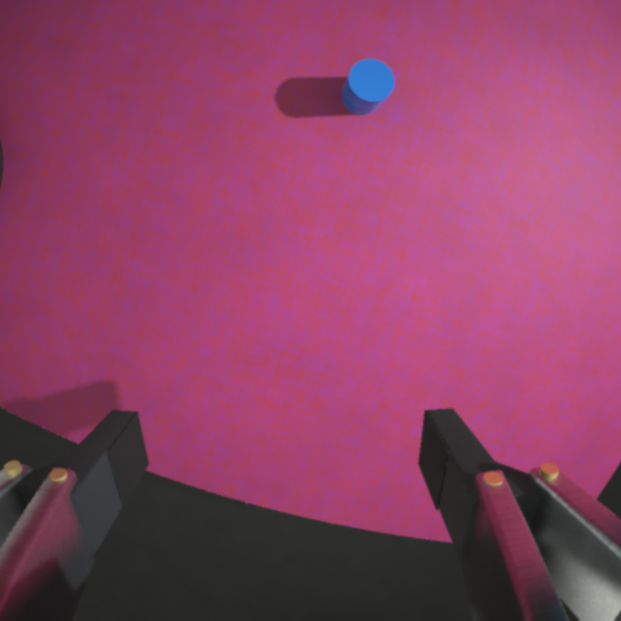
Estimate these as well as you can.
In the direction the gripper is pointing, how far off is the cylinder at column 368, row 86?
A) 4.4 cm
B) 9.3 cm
B
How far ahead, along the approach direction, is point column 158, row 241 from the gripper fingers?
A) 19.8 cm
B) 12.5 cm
B
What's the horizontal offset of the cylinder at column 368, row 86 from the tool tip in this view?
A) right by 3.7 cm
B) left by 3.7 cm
A
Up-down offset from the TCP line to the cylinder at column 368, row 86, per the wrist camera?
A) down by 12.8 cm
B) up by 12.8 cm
B
